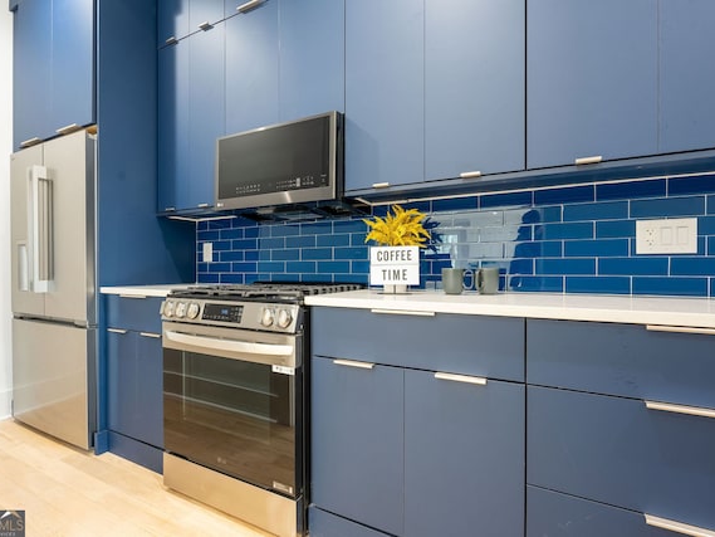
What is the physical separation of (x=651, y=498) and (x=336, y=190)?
1527mm

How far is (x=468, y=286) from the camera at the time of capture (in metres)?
1.98

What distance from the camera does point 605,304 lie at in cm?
127

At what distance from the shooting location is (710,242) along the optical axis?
59.8 inches

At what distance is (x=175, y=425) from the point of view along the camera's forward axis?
196cm

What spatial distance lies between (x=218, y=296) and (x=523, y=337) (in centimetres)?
127

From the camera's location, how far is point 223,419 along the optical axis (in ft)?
5.94

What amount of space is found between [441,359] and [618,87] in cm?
108

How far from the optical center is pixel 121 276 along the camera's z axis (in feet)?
8.11

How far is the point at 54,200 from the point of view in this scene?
2474mm

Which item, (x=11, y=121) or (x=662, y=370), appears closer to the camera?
(x=662, y=370)

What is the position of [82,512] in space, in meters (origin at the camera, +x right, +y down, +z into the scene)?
(-1.20, 1.06, 1.78)

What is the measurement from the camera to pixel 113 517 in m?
1.75

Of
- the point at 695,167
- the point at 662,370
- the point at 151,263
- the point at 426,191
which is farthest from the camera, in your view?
the point at 151,263

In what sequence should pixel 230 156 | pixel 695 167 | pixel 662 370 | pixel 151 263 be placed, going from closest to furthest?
pixel 662 370 → pixel 695 167 → pixel 230 156 → pixel 151 263

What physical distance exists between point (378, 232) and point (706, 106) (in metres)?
1.20

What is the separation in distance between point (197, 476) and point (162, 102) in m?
2.20

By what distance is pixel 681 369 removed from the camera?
3.53ft

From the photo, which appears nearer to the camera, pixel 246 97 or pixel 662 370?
pixel 662 370

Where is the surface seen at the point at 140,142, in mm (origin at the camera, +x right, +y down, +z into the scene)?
(-1357, -783, 2557)

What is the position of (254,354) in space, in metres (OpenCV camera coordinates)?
(-0.42, 0.35, 1.69)

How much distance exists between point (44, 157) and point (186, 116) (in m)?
0.93
